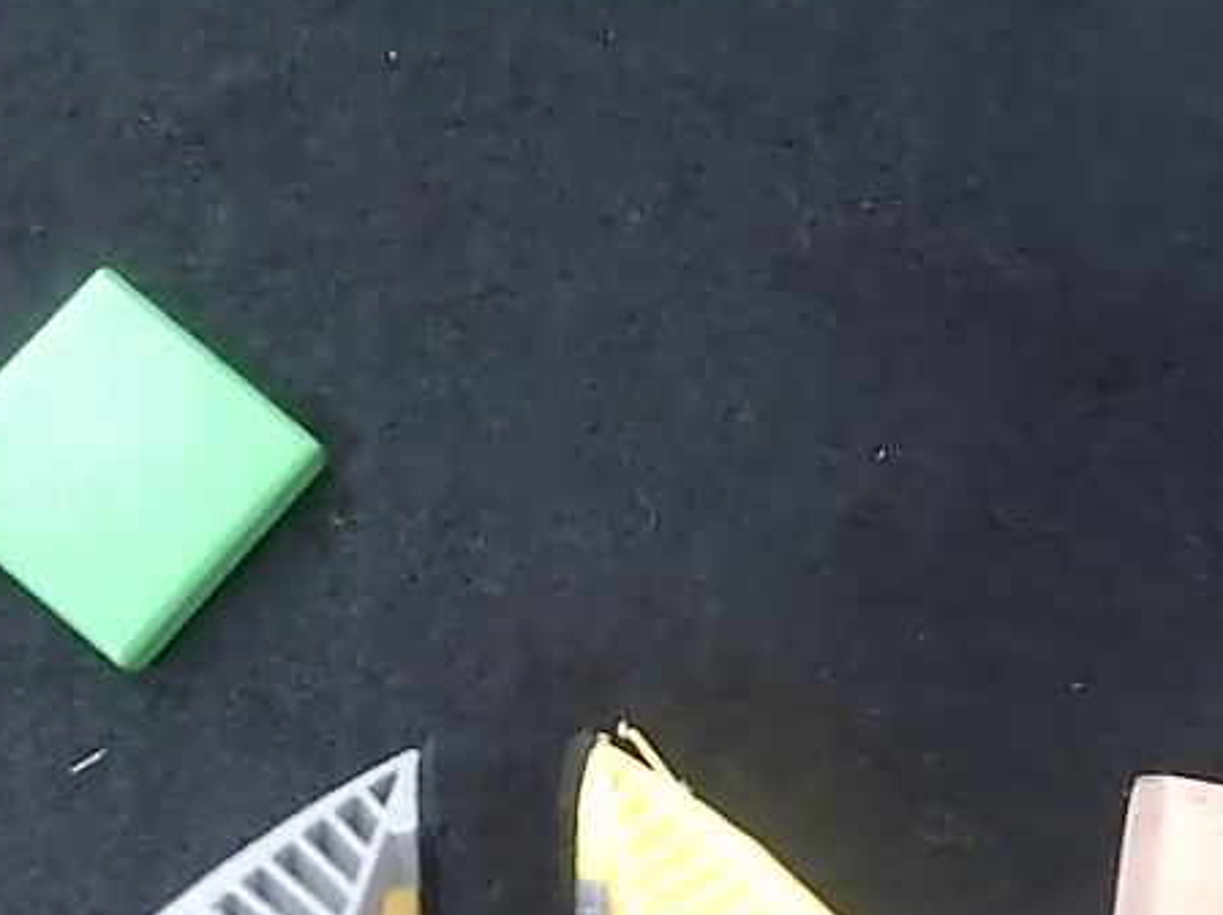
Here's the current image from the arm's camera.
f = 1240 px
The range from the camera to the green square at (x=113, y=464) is 14.0 centimetres.
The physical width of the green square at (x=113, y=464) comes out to 3.5 centimetres.
